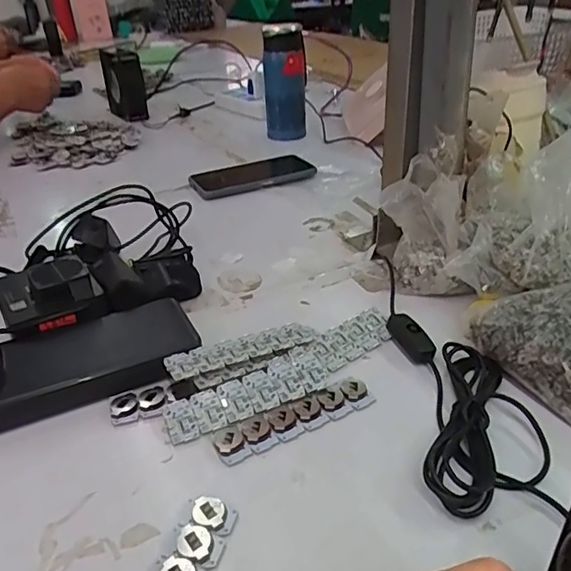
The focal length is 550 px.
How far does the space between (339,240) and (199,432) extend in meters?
0.309

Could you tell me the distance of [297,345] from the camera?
39.1 centimetres

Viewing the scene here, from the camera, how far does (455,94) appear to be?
1.483 ft

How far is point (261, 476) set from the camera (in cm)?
31.1

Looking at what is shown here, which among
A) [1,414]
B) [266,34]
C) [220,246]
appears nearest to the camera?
[1,414]

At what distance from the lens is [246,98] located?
1.059 meters

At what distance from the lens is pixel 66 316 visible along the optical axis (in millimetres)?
407

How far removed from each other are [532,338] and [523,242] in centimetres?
9.8

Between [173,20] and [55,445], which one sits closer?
[55,445]

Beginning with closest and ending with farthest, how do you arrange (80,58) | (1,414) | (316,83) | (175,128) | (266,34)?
(1,414)
(266,34)
(175,128)
(316,83)
(80,58)

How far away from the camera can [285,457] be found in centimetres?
32.2

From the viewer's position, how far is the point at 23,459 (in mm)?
335

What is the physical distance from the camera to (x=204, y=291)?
50.1cm

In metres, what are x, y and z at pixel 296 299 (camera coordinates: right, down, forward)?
(0.010, 0.012, 0.470)

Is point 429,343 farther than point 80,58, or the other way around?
point 80,58

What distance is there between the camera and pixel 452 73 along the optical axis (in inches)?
17.30

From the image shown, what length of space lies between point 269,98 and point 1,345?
610mm

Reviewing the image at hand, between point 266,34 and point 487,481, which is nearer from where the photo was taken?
point 487,481

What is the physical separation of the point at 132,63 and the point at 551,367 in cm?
91.0

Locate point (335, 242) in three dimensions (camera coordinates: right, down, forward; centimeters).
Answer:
(5.4, -4.6, 58.4)

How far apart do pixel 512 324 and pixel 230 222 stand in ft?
1.172

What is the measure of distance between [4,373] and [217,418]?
147 mm

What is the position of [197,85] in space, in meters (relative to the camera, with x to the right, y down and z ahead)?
(-0.225, -0.511, 1.397)
